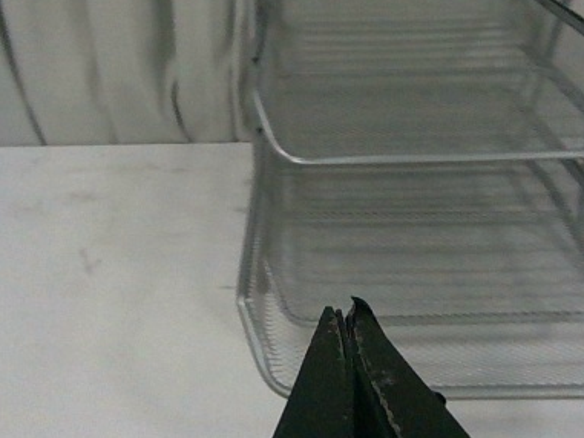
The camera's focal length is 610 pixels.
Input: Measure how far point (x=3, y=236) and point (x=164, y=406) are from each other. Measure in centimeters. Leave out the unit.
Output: 27.6
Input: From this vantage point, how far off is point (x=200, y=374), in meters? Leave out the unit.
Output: 0.448
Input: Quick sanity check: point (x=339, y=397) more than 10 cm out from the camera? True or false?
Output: false
